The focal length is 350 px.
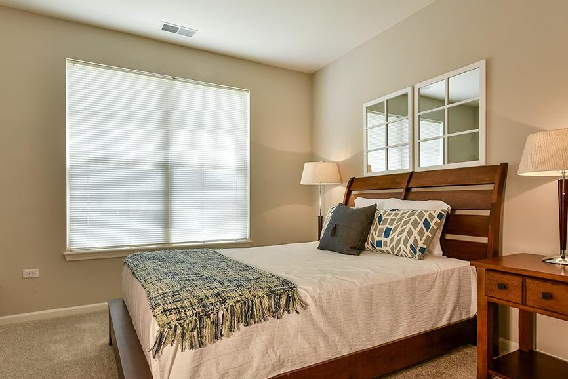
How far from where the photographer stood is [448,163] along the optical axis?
302 cm

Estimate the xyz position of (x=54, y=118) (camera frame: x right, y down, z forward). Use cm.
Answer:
(-215, -65, 322)

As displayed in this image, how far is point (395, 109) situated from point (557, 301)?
2.23 m

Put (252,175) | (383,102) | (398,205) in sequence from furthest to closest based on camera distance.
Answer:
(252,175) > (383,102) > (398,205)

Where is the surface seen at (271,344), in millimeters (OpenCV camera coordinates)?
(-59, 703, 1517)

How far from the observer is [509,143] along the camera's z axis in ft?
8.51

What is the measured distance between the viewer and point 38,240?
309 centimetres

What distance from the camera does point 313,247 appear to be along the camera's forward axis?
3120 millimetres

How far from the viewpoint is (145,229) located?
3577 millimetres

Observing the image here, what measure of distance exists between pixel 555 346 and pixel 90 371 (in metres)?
3.01

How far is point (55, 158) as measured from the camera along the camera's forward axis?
3.20 metres

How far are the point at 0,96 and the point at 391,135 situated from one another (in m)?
3.59

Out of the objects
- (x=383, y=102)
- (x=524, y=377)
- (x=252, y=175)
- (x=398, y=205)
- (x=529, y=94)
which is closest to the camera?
(x=524, y=377)

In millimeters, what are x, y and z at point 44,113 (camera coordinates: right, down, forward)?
(-2214, -695, 3186)

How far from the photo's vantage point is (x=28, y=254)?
3.03 metres

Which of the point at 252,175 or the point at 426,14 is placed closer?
the point at 426,14

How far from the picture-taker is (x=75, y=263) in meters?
3.22

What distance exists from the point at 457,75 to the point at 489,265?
65.0 inches

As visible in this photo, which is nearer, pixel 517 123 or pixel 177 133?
pixel 517 123

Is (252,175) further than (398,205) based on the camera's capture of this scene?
Yes

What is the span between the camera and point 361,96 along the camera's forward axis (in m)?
3.93

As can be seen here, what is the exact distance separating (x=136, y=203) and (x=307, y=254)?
1953 millimetres

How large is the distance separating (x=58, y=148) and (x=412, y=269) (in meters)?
3.22
